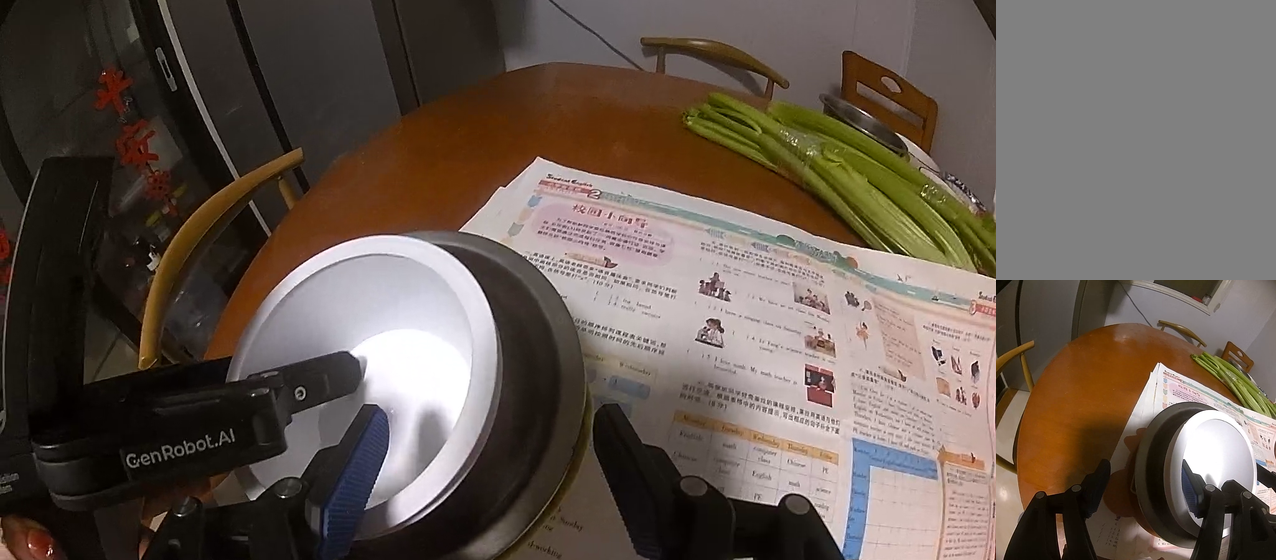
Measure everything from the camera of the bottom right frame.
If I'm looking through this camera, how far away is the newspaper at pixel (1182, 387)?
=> 28.4 centimetres
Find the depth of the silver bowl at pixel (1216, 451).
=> 12.2 centimetres
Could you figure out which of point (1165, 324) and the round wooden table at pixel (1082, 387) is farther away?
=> Point (1165, 324)
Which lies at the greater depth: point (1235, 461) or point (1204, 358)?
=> Point (1204, 358)
